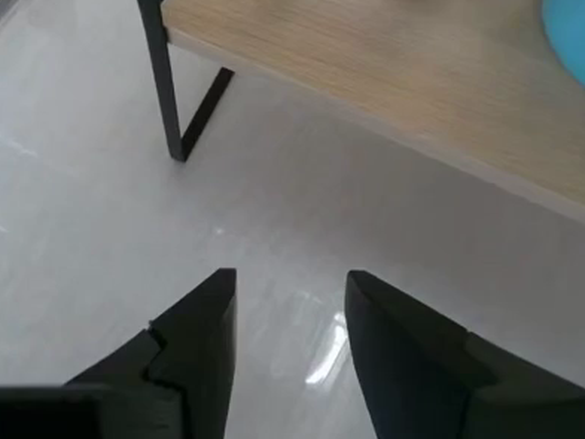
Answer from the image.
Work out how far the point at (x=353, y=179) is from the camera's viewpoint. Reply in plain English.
It's about 15.3 inches away.
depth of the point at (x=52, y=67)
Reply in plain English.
I'd say 14.9 inches.
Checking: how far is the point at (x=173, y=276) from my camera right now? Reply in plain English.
13.2 inches from the camera.
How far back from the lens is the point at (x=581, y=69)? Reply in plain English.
That's 8.6 inches.
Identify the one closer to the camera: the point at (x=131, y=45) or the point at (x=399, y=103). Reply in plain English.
The point at (x=399, y=103) is the nearer one.
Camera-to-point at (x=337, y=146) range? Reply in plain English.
Roughly 15.6 inches from the viewpoint.
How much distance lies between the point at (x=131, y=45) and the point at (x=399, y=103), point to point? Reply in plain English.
Roughly 11.1 inches in a straight line.
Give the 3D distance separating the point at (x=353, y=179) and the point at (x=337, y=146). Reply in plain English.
That's roughly 1.2 inches.
